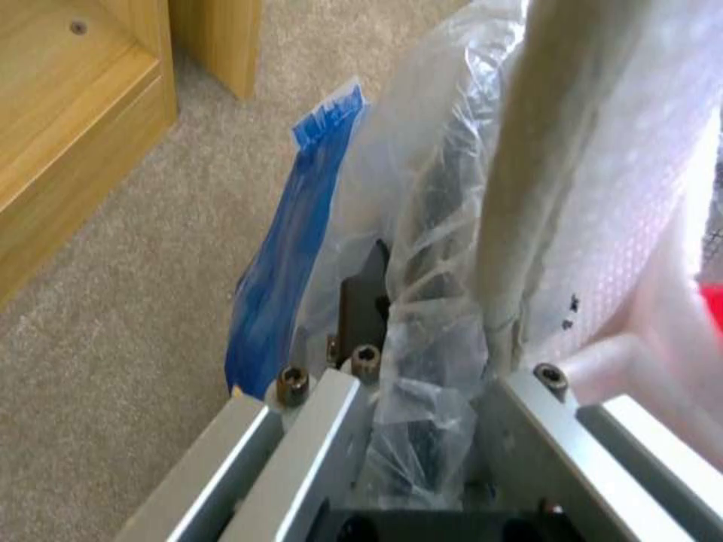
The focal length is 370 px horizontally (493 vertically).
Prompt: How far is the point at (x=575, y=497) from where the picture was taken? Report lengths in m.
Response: It's 0.065m away.

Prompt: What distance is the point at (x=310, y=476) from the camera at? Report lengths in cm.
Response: Close to 6.9cm.

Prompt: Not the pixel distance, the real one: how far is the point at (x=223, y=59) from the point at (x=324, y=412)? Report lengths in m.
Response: Approximately 0.509m.

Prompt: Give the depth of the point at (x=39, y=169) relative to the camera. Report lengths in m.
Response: Depth: 0.317m.

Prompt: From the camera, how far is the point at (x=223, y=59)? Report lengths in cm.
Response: Approximately 49.2cm.

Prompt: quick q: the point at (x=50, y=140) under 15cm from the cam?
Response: No.

